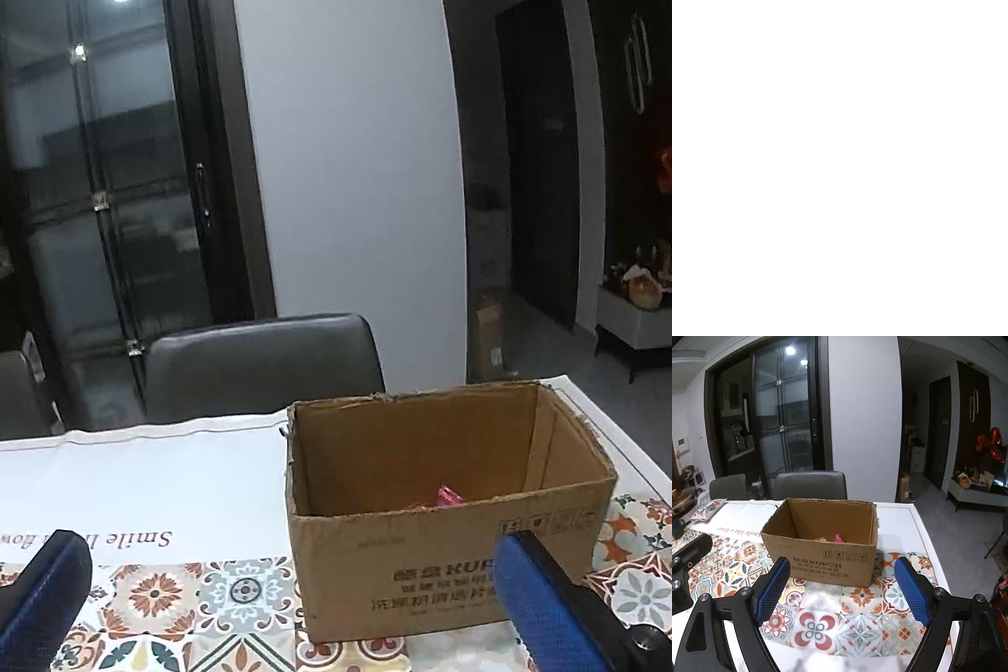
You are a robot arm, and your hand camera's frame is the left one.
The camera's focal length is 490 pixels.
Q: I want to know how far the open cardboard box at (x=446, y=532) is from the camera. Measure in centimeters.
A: 29 cm
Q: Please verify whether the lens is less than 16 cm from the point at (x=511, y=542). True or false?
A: true
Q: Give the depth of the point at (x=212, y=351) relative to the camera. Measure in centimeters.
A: 76 cm
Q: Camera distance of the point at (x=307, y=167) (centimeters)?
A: 133 cm
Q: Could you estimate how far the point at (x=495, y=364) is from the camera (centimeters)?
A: 163 cm
